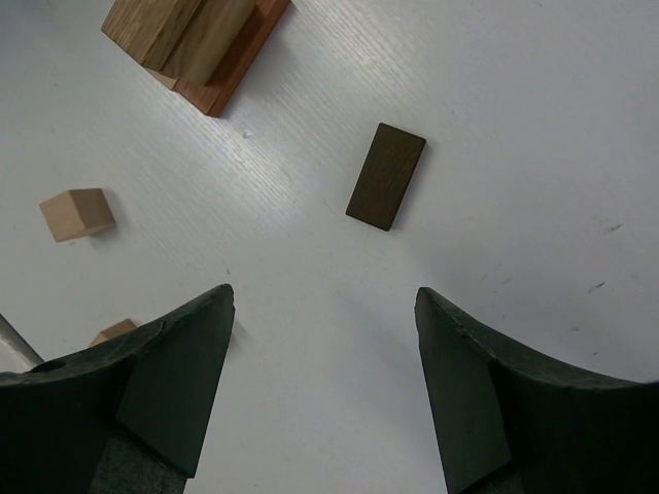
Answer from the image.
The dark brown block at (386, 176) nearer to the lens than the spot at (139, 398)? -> no
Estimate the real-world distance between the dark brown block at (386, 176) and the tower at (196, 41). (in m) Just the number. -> 0.130
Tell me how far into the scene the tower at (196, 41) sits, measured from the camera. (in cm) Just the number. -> 21.9
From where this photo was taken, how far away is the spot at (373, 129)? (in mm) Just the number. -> 255
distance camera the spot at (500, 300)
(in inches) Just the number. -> 10.1
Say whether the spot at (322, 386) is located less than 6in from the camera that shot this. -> no
